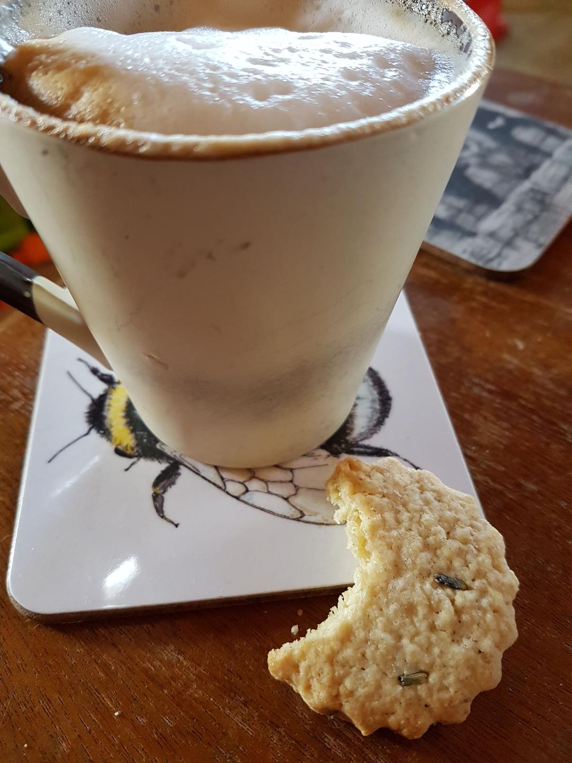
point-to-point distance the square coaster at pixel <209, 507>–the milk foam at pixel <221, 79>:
91 millimeters
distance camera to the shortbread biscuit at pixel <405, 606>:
160 millimeters
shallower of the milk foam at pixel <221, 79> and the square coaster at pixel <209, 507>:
the milk foam
